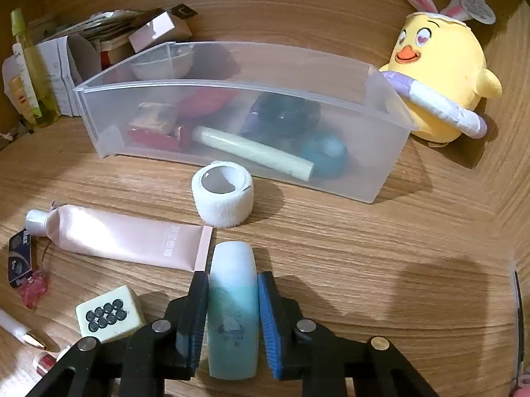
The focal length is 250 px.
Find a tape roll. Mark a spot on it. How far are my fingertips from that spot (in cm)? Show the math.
Where the fingertips would meet: pixel (232, 286), depth ~ 12.9 cm
Tape roll: pixel (222, 186), depth ~ 15.8 cm
Forward = object depth - fingertip depth = 15.8 - 12.9 = 2.9 cm
Right of the fingertips ~ -0.6 cm
Down from the fingertips ~ -5.8 cm
Distance = sqrt(forward**2 + right**2 + down**2) = sqrt(2.9**2 + (-0.6)**2 + (-5.8)**2) = 6.5 cm
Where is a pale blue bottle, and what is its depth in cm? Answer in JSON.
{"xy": [233, 291], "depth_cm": 10.8}
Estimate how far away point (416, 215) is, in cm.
15.7
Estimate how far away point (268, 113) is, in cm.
13.8
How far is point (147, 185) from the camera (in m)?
0.186
